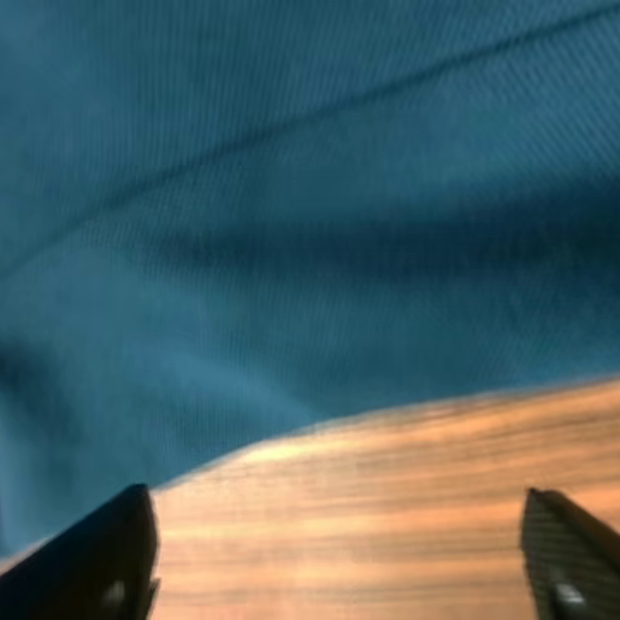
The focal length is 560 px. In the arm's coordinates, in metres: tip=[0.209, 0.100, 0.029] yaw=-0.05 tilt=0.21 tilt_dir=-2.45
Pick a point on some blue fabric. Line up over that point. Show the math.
Blue fabric: at (205, 224)
Spot straight below the gripper: (378, 371)
Offset right in the picture ≈ -0.039 m
Offset up in the picture ≈ 0.031 m
Picture right, in the arm's axes = (cos(yaw), sin(yaw)) = (cos(-0.05), sin(-0.05)) = (0.999, -0.050)
Picture up, in the arm's axes = (-sin(yaw), cos(yaw)) = (0.050, 0.999)
Move = offset right × picture right + offset up × picture up = -0.039 × (0.999, -0.050) + 0.031 × (0.050, 0.999) = (-0.037, 0.033) m
Target = tip + move = (0.209, 0.100) + (-0.037, 0.033) = (0.172, 0.133) m
Distance to move = √((-0.037)² + 0.033²) = 0.050 m
Lined up already (within 0.02 m)? 0.050 ≥ 0.02, so no
